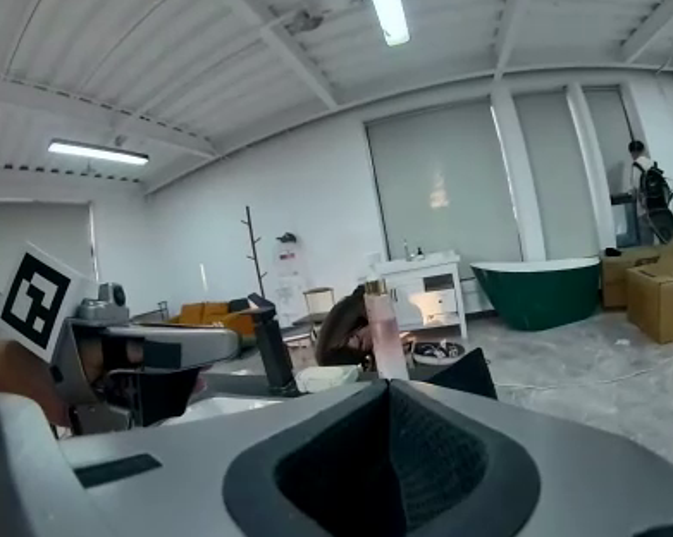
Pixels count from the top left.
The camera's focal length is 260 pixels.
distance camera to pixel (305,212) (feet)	10.8
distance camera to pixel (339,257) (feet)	10.4
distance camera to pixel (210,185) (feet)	12.6
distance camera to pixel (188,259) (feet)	13.5
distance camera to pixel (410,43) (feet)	6.6
